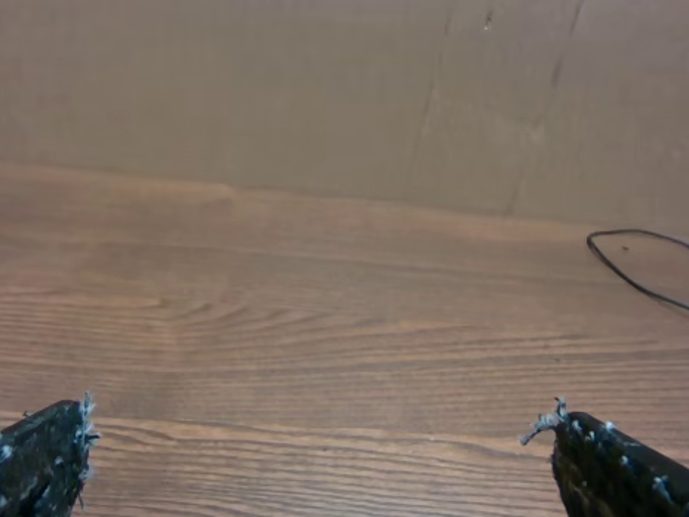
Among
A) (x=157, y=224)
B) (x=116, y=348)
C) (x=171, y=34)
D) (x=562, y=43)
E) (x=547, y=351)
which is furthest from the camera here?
(x=562, y=43)

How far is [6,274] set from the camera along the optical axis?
1.262 feet

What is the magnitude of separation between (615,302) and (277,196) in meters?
0.391

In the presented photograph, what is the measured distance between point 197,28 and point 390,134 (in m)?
0.251

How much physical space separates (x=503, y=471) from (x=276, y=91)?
1.507 ft

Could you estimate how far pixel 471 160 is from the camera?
0.624 meters

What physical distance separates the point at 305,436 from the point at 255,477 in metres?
0.042

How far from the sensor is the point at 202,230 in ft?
1.632

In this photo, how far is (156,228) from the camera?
48.7 cm

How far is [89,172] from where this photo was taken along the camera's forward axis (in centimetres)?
58.1

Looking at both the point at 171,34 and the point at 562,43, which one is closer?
the point at 171,34

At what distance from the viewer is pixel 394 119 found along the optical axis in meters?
0.591

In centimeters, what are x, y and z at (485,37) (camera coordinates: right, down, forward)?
(16.0, -25.2, 55.3)

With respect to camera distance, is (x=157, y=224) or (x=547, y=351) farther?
(x=157, y=224)

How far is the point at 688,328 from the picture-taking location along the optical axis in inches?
18.63

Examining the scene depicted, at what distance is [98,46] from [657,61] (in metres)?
0.648

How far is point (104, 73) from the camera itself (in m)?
0.540

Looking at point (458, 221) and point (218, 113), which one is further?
point (458, 221)

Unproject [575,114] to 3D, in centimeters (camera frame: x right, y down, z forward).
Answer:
(28.5, -17.8, 60.4)

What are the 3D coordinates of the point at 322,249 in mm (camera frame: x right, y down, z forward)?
(-24, -9, 497)

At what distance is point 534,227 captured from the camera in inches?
25.06

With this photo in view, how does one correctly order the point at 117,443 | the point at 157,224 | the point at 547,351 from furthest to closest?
1. the point at 157,224
2. the point at 547,351
3. the point at 117,443

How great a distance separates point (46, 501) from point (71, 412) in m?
0.015
